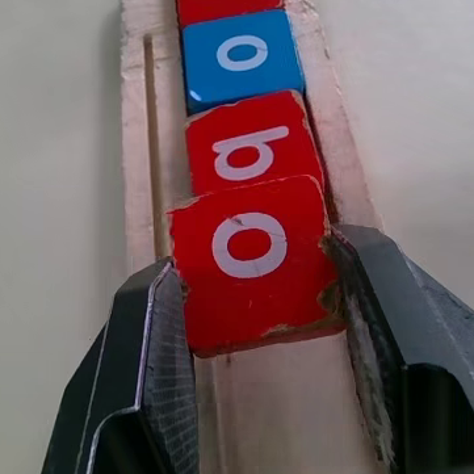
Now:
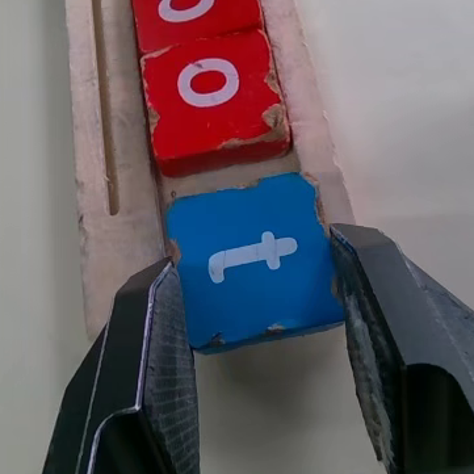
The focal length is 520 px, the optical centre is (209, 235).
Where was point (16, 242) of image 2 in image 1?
hidden
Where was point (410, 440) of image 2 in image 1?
on the gripper
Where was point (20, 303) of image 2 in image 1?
hidden
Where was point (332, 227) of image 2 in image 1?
on the gripper
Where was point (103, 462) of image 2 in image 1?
on the gripper
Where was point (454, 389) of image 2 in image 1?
on the gripper
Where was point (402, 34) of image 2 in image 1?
[469, 182]
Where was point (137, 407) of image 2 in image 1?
on the gripper
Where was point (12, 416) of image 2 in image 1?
out of view
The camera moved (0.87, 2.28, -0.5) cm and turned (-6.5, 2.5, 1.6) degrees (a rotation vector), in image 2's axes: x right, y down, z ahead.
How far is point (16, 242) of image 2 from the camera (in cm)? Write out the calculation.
Same point in image 1: hidden, so can't triangulate
Estimated depth: about 11.9 cm
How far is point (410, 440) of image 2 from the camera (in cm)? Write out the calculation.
Same point in image 1: it moves with the camera, so can't triangulate
Estimated depth: about 6.5 cm
